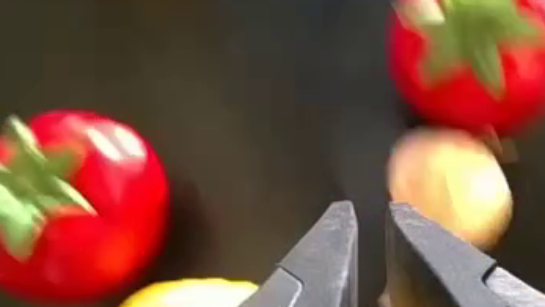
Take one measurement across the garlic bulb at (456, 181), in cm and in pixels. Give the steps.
Physical span ≈ 4.9 cm
Endpoints: (395, 148), (512, 212)
Apparent span = √((512 - 395)² + (212 - 148)²) = 133 px
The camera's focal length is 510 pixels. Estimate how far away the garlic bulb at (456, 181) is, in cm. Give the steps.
Depth = focal length · physical span / apparent span = 510 · 4.9 / 133 = 18.8 cm
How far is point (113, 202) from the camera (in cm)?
17.5
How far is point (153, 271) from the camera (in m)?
0.213
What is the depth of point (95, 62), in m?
0.258
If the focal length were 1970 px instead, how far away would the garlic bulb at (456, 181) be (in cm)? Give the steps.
Depth = focal length · physical span / apparent span = 1970 · 4.9 / 133 = 72.6 cm
